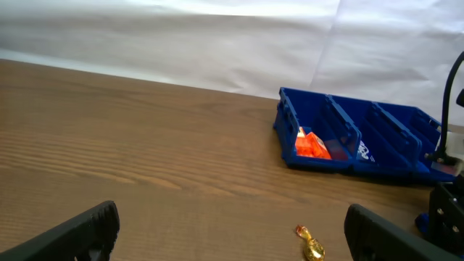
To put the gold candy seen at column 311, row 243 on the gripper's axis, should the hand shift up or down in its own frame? Down
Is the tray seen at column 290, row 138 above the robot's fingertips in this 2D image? Yes
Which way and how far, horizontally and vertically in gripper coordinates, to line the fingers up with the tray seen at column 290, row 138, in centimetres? Right 8 centimetres, down 11 centimetres
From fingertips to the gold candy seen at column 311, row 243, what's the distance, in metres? 0.21 metres
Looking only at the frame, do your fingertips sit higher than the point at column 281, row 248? Yes
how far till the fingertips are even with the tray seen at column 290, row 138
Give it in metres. 0.27 metres
